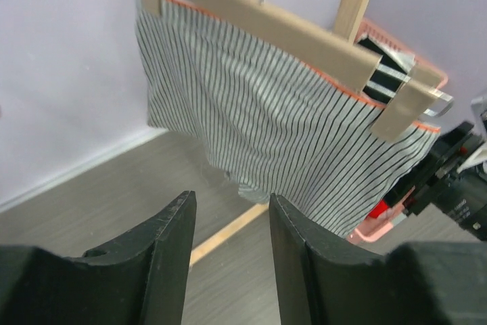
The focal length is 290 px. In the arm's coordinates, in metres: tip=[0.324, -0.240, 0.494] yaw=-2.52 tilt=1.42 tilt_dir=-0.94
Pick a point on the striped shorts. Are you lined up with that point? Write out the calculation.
Striped shorts: at (280, 124)
Spot straight below the gripper: (237, 304)
Gap right in the picture ≈ 0.046 m
Gap up in the picture ≈ 0.122 m
Picture right, in the arm's axes = (cos(yaw), sin(yaw)) = (cos(-2.52), sin(-2.52)) = (-0.813, -0.582)
Picture up, in the arm's axes = (-sin(yaw), cos(yaw)) = (0.582, -0.813)
Move = gap right · picture right + gap up · picture up = 0.046 · (-0.813, -0.582) + 0.122 · (0.582, -0.813) = (0.034, -0.126) m
New position = tip + move = (0.324, -0.240) + (0.034, -0.126) = (0.358, -0.366) m
Length of the move = √(0.034² + (-0.126)²) = 0.131 m
Lined up (within 0.02 m)? 0.131 ≥ 0.02, so no
